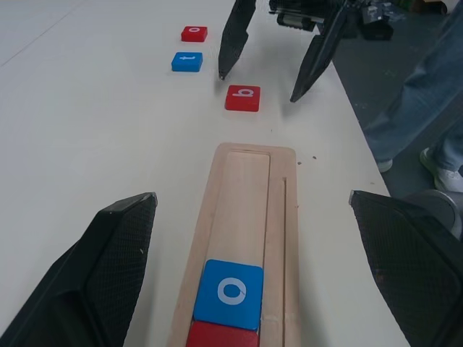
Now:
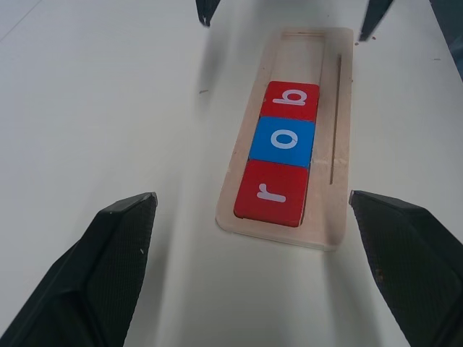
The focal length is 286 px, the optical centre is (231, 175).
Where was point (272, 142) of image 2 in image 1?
[219, 296]
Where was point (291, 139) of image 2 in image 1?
[239, 291]
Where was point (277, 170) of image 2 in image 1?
[224, 335]
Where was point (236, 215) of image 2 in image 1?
out of view
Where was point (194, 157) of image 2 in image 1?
hidden
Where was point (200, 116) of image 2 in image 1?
hidden
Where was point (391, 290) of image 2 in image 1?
on the gripper
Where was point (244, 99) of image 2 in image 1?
[190, 228]
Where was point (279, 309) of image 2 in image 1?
out of view
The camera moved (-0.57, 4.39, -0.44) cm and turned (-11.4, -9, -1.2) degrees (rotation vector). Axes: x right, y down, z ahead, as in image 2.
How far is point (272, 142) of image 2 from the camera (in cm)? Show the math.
Same point in image 1: (219, 296)
Lens distortion: small
Corrected for the turn = (219, 296) rotated by (11.4, 9, 1.2) degrees = (262, 234)
Shift in y = 234 - 142 = 92 px
Pixels from centre = 234 - 175 = 59 px
Depth = (focal length * move down - pixels from centre * move ahead) / shift = (286 * 4.39 - 59 * (-0.44)) / 92 = (1255.54 - (-25.96)) / 92 = 1281.5 / 92 = 13.9 cm
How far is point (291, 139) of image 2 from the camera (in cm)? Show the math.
Same point in image 1: (239, 291)
Lens distortion: small
Corrected for the turn = (239, 291) rotated by (11.4, 9, 1.2) degrees = (281, 231)
Shift in y = 231 - 139 = 92 px
Pixels from centre = 231 - 175 = 56 px
Depth = (focal length * move down - pixels from centre * move ahead) / shift = (286 * 4.39 - 56 * (-0.44)) / 92 = (1255.54 - (-24.64)) / 92 = 1280.18 / 92 = 13.9 cm
